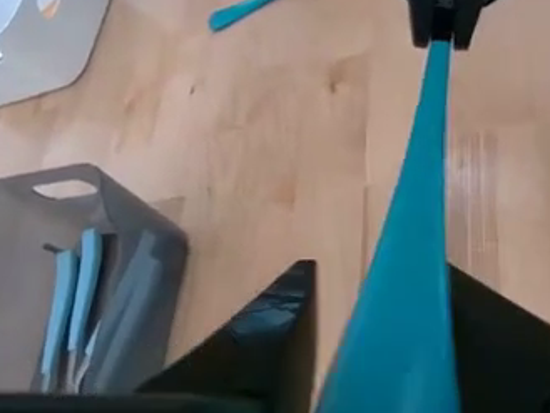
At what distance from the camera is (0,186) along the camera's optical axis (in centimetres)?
37.3

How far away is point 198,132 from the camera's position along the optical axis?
408mm

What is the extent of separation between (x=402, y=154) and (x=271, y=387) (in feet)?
0.827

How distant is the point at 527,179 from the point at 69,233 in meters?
0.314

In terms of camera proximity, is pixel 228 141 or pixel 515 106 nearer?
pixel 515 106

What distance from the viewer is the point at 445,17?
131 millimetres

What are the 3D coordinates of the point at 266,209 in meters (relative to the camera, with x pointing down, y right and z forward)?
(0.002, -0.005, 0.339)

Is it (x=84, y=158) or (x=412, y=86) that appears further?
(x=84, y=158)

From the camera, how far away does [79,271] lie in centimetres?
40.2

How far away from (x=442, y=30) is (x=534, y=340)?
3.43 inches

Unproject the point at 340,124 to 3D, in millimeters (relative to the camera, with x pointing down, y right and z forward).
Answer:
(-51, 41, 333)

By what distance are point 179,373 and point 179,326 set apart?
0.941ft

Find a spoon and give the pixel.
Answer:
(403, 260)

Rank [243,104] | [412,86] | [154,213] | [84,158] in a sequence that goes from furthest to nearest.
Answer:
[84,158] → [243,104] → [154,213] → [412,86]

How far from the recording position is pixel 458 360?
0.269 feet

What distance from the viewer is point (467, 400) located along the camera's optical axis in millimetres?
81

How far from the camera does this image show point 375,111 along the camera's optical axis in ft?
1.056

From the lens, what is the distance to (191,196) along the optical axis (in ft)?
1.257
